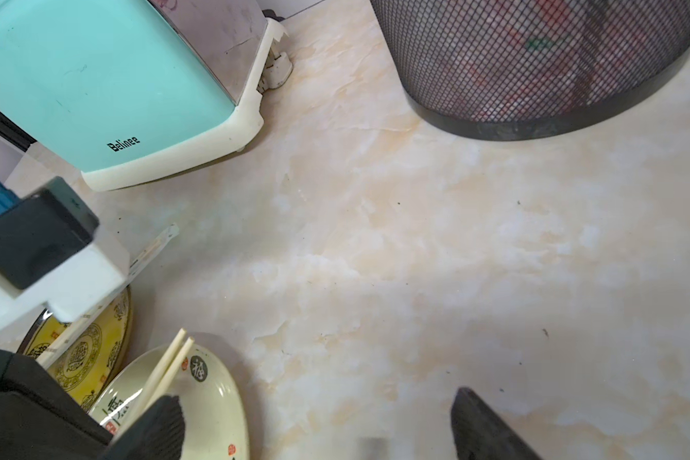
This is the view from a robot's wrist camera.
If the mint toaster were slid sideways to the farther side edge of the photo, which edge would it reach, left or right? -> right
Suppose the mint toaster was the goal and the gripper had been traveling to the left as the camera sees it. Has it overshot or stopped short? -> stopped short
Where would you grab the yellow plate seen at <101, 363>, its left or right side, to pull it out toward the nearest side edge of the image? -> left
If the image centre were the origin and the x-axis pointed right, would the yellow plate seen at <101, 363>'s x value be negative or positive? -> negative
